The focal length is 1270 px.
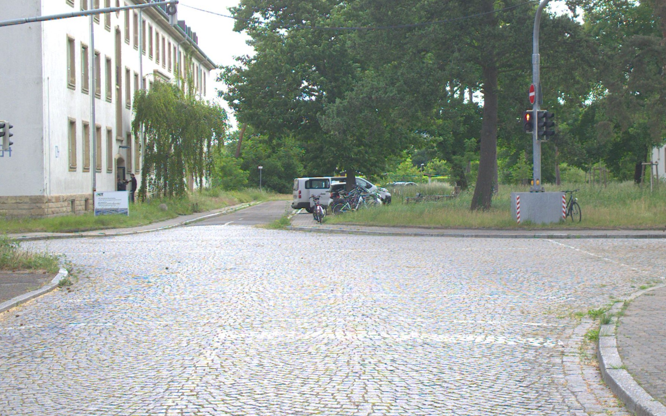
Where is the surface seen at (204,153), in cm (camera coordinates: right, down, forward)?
(-686, -287, 6765)

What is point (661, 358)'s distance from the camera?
10.5 meters

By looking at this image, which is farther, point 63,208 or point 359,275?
point 63,208

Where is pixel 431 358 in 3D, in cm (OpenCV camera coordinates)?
(87, 132, 1118)

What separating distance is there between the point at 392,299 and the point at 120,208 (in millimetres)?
33424

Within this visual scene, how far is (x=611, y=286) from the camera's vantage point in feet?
60.6

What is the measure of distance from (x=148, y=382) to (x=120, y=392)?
0.49 m

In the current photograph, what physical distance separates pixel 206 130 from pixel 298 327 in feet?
178

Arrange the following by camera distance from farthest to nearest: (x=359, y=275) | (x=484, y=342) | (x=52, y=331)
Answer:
(x=359, y=275)
(x=52, y=331)
(x=484, y=342)

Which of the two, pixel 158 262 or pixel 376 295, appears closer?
pixel 376 295

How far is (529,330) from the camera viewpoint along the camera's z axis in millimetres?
13402

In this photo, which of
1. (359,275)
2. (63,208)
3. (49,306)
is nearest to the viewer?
(49,306)

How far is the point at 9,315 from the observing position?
51.0 ft

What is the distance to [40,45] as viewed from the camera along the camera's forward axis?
4858 cm

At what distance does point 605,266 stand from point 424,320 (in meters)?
9.46

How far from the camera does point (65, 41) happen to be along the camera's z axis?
50469mm

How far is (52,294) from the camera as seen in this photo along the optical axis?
58.7 feet

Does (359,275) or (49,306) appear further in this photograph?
(359,275)

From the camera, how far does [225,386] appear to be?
9445mm

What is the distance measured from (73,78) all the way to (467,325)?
1600 inches

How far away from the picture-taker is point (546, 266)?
74.5 feet

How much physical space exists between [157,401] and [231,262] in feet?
49.4

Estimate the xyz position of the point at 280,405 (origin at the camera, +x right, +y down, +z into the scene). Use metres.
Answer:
(-0.36, 1.34, 8.71)
